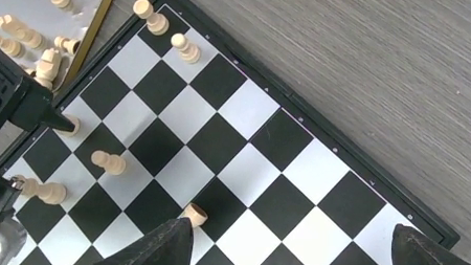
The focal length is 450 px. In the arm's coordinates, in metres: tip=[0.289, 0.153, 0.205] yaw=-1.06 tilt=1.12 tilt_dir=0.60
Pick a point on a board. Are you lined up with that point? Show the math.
Board: at (228, 148)
Going straight down, the gripper lands at: (339, 262)
Gap right in the image ~ -0.081 m
Gap up in the image ~ 0.086 m
Image right, in the arm's axes = (cos(yaw), sin(yaw)) = (cos(-1.06), sin(-1.06)) = (0.489, -0.872)
Image up, in the arm's axes = (-sin(yaw), cos(yaw)) = (0.872, 0.489)
Move = gap right * image right + gap up * image up = -0.081 * (0.489, -0.872) + 0.086 * (0.872, 0.489) = (0.035, 0.113) m
Target = tip + move = (0.289, 0.153) + (0.035, 0.113) = (0.324, 0.266) m
Length of the move = sqrt(0.035**2 + 0.113**2) = 0.118 m
Lined up (within 0.02 m)? 0.118 >= 0.02, so no
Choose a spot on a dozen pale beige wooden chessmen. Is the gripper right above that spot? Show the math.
Dozen pale beige wooden chessmen: at (157, 22)
Going straight down, the gripper lands at: (339, 262)
Gap right in the image ~ -0.142 m
Gap up in the image ~ 0.193 m
Image right, in the arm's axes = (cos(yaw), sin(yaw)) = (cos(-1.06), sin(-1.06)) = (0.489, -0.872)
Image up, in the arm's axes = (-sin(yaw), cos(yaw)) = (0.872, 0.489)
Move = gap right * image right + gap up * image up = -0.142 * (0.489, -0.872) + 0.193 * (0.872, 0.489) = (0.099, 0.218) m
Target = tip + move = (0.289, 0.153) + (0.099, 0.218) = (0.388, 0.371) m
Length of the move = sqrt(0.099**2 + 0.218**2) = 0.239 m
Lined up (within 0.02 m)? 0.239 >= 0.02, so no
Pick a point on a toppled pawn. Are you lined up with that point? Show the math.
Toppled pawn: at (108, 161)
Going straight down, the gripper lands at: (339, 262)
Gap right in the image ~ -0.171 m
Gap up in the image ~ 0.075 m
Image right, in the arm's axes = (cos(yaw), sin(yaw)) = (cos(-1.06), sin(-1.06)) = (0.489, -0.872)
Image up, in the arm's axes = (-sin(yaw), cos(yaw)) = (0.872, 0.489)
Move = gap right * image right + gap up * image up = -0.171 * (0.489, -0.872) + 0.075 * (0.872, 0.489) = (-0.018, 0.186) m
Target = tip + move = (0.289, 0.153) + (-0.018, 0.186) = (0.271, 0.339) m
Length of the move = sqrt((-0.018)**2 + 0.186**2) = 0.187 m
Lined up (within 0.02 m)? 0.187 >= 0.02, so no
